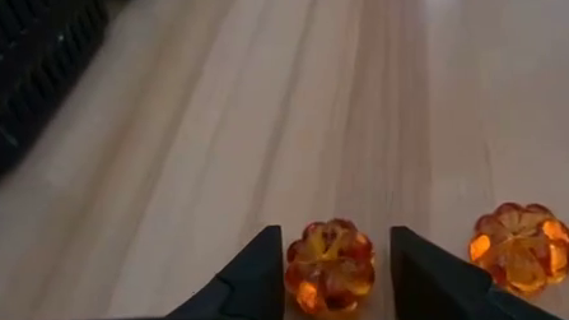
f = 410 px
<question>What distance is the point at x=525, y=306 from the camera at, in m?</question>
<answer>Roughly 0.063 m.</answer>
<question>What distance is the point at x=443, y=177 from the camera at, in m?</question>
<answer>Roughly 0.116 m.</answer>
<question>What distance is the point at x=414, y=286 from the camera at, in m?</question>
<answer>Roughly 0.085 m.</answer>
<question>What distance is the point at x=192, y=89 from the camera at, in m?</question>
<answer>Roughly 0.157 m.</answer>
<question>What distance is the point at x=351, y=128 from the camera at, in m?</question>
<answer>Roughly 0.133 m.</answer>
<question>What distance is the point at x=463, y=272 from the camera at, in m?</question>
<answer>Roughly 0.077 m.</answer>
